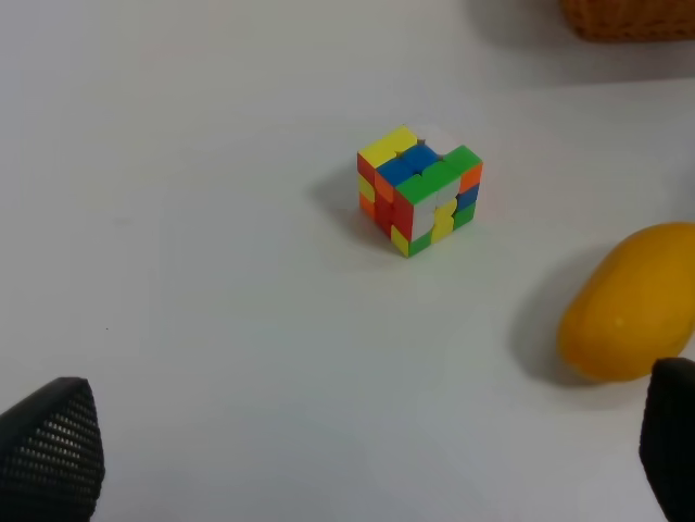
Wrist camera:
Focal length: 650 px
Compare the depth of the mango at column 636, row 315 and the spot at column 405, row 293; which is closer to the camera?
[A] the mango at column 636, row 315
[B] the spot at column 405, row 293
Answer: [A]
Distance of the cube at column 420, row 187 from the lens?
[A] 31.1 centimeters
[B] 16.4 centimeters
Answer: [A]
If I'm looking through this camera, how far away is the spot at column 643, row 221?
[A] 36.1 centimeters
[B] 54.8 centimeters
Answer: [A]
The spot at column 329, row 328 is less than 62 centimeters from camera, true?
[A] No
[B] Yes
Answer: [B]
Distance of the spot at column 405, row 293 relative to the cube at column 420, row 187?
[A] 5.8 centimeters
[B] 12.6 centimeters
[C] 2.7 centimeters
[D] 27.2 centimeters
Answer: [A]
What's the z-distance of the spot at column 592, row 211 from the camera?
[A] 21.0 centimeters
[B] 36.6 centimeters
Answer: [B]
